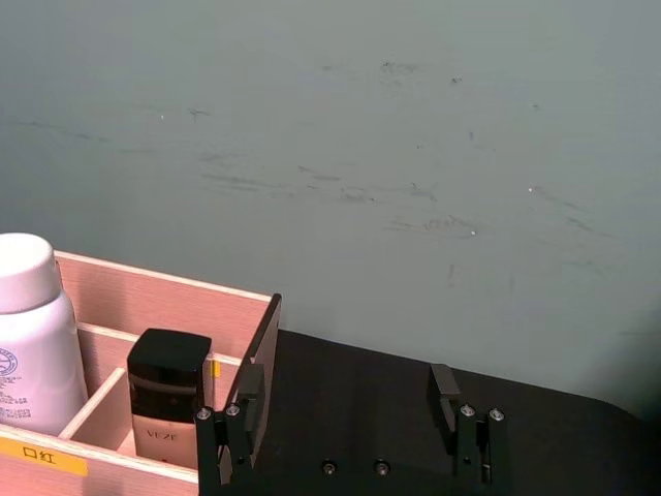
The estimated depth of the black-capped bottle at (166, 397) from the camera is 8.2 inches.
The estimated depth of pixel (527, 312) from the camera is 16.6 inches.
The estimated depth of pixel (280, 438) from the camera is 13.3 inches.
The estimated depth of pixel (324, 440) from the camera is 13.4 inches.
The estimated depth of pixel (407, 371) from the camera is 16.8 inches.
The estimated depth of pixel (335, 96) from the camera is 13.9 inches.
